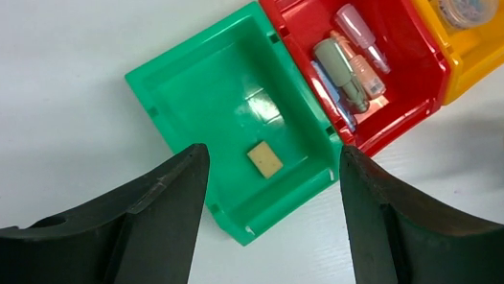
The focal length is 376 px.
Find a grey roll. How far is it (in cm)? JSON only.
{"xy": [335, 64], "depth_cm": 37.0}
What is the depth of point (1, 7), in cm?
33.2
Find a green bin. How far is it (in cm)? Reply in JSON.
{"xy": [199, 91], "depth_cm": 36.2}
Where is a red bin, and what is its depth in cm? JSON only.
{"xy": [399, 19], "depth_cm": 34.1}
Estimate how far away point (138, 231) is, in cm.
8.2
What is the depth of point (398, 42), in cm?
36.6
